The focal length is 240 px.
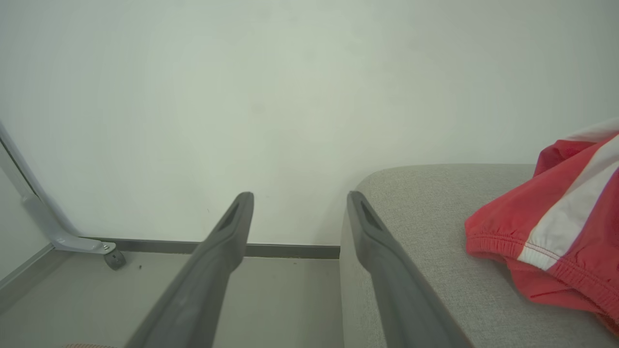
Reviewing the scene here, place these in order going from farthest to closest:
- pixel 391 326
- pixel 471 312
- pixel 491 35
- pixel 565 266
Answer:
pixel 491 35
pixel 471 312
pixel 565 266
pixel 391 326

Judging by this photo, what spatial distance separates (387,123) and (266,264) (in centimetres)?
49.5

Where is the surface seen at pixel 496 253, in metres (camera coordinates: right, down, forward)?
(0.161, 0.053, 0.200)

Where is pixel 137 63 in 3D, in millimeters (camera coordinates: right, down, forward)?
(-338, -252, 445)

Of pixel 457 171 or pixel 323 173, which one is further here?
pixel 323 173

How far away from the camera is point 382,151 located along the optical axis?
499 millimetres

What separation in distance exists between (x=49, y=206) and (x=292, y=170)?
29.80 inches

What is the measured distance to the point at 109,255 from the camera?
662 millimetres

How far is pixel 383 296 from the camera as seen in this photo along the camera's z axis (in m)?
0.07

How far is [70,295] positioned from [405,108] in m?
0.96

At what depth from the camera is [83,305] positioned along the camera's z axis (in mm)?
577

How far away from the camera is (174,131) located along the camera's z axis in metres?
0.52

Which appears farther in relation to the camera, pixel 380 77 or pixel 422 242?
pixel 380 77

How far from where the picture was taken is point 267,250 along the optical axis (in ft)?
2.26

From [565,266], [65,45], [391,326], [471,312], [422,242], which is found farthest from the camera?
[65,45]

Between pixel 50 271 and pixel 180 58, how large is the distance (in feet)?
2.54

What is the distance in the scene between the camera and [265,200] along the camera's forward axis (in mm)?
598

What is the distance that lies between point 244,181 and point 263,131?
0.14m

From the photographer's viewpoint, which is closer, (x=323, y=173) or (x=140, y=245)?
(x=323, y=173)

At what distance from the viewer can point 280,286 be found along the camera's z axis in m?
0.62

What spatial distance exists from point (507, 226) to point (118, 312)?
0.79 m

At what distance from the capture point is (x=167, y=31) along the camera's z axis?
16.20 inches

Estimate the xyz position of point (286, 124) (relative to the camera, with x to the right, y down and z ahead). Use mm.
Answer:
(-51, -139, 487)
